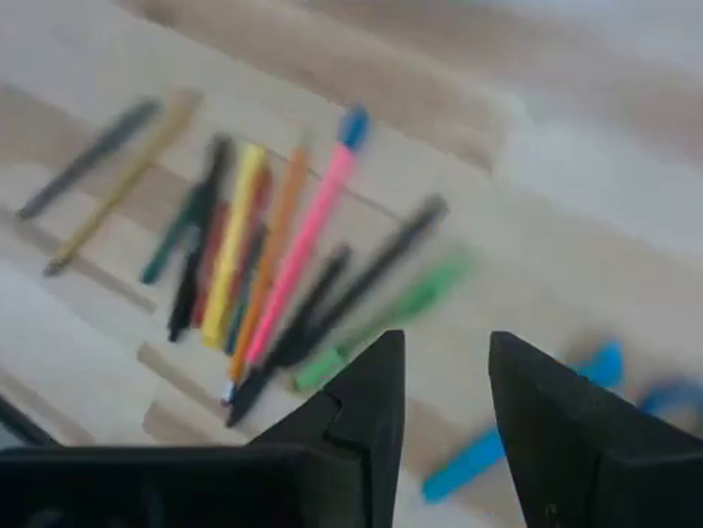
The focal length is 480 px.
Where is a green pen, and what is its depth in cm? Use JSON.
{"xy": [432, 285], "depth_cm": 26.9}
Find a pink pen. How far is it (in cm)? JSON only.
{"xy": [358, 118], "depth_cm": 28.4}
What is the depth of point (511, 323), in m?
0.262
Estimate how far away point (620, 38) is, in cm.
24.3
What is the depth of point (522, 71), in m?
0.258
